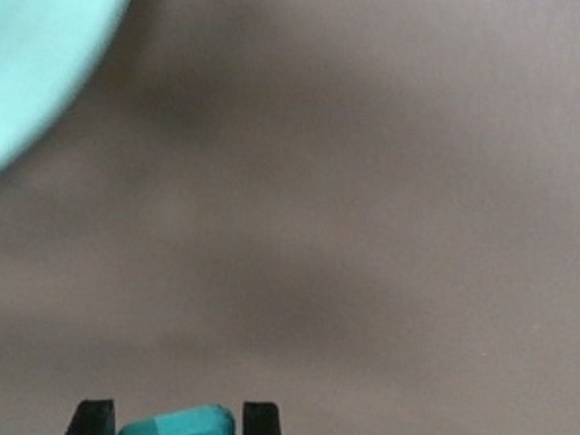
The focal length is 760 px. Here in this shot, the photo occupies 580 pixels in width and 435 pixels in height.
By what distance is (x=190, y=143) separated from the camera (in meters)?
0.19

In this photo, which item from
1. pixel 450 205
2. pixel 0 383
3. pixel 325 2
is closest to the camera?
pixel 325 2

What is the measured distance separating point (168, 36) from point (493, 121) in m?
0.08

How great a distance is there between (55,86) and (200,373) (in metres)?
0.10

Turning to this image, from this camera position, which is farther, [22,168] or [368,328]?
[368,328]

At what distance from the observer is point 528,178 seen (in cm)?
19.6

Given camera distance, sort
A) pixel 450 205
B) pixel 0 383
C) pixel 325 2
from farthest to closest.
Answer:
pixel 0 383
pixel 450 205
pixel 325 2

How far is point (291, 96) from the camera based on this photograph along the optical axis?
18.6 centimetres

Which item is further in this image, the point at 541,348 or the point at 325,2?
the point at 541,348

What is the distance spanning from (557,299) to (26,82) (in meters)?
0.15

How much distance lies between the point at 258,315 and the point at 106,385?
50mm

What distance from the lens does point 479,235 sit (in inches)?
7.94

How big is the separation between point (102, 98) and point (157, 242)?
42mm

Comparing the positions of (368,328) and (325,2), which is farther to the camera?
(368,328)

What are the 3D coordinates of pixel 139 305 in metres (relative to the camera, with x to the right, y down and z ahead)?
(-0.042, 0.024, 0.209)

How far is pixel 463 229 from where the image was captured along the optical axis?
0.660 feet

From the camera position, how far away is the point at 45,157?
7.51 inches

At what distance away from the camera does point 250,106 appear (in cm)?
18.6

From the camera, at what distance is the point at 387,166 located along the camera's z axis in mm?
194

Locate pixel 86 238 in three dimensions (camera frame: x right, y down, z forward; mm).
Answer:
(-55, 6, 200)

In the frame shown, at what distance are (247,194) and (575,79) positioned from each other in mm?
85

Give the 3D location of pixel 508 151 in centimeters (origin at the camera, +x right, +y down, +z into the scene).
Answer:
(5.4, -1.7, 19.2)

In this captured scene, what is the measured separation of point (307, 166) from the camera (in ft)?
0.63
